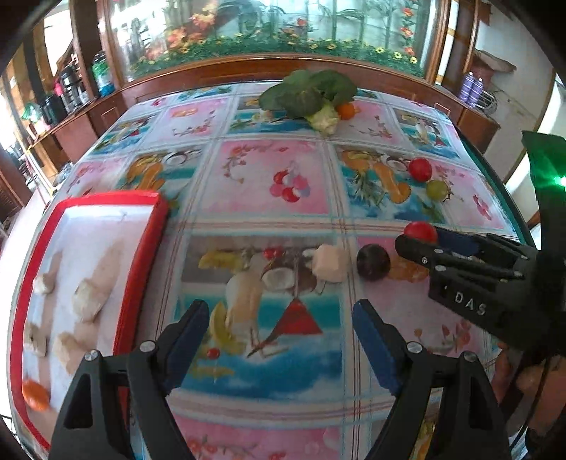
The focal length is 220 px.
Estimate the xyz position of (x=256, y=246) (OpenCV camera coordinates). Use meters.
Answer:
(-0.019, 0.002, 0.174)

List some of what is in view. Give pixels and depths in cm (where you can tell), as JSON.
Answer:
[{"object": "red tray", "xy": [142, 262], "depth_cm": 13.8}, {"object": "wooden ledge", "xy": [283, 69], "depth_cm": 81.1}, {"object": "orange fruit", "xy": [34, 395]}]

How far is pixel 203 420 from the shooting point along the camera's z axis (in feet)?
0.337

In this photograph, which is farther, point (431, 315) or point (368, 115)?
point (368, 115)

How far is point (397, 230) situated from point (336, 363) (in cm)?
13.1

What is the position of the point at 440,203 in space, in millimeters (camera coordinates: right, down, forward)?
(193, -48, 207)

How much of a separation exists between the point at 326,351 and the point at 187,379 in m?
0.098

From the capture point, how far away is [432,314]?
5.54 inches

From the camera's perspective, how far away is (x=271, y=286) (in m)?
0.156

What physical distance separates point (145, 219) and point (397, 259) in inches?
9.32

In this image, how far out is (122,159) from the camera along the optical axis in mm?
254

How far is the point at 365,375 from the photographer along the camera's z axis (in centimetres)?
12.1

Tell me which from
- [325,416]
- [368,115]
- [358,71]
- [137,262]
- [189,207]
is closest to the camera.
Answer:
[325,416]

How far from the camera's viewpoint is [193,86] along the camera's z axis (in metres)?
0.856

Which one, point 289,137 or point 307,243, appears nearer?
point 307,243

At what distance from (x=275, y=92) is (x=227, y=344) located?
307 mm

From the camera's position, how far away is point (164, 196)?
20.6cm

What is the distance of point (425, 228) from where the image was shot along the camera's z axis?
0.507ft
